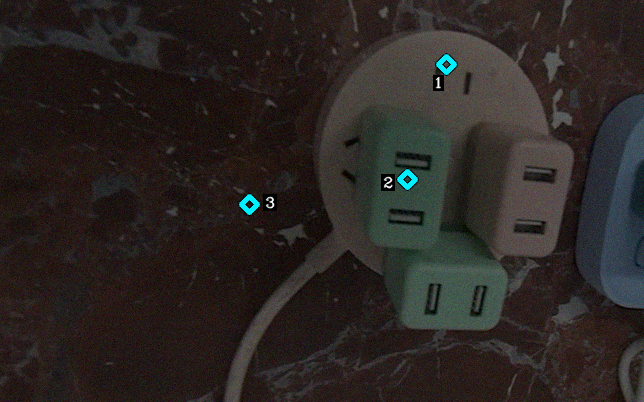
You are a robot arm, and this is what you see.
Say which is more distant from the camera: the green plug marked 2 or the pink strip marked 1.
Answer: pink strip
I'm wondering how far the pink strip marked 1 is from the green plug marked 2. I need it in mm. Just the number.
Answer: 61
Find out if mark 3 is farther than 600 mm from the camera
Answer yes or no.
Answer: no
